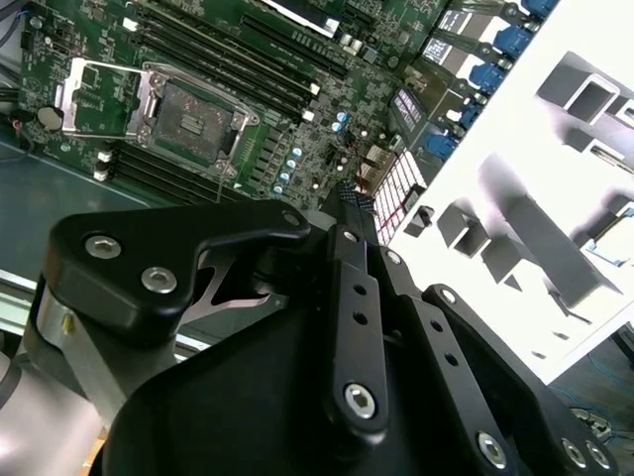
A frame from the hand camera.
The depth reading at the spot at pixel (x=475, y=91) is 8 in.
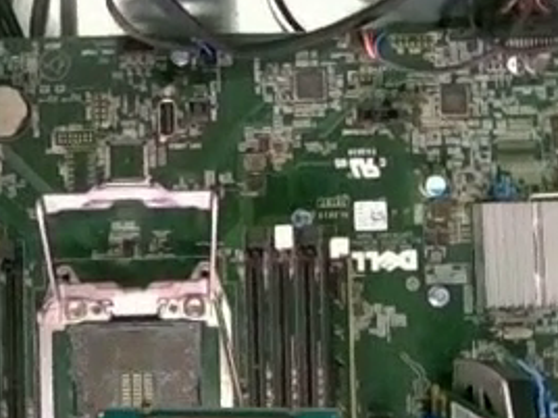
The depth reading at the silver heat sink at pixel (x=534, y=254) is 13 in.
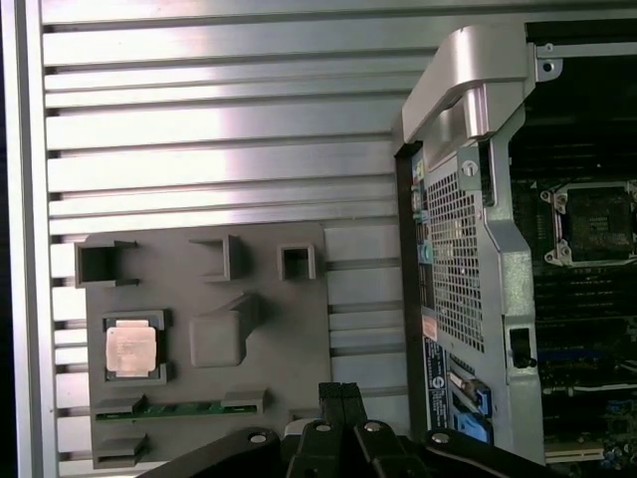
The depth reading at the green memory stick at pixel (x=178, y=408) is 13 in.
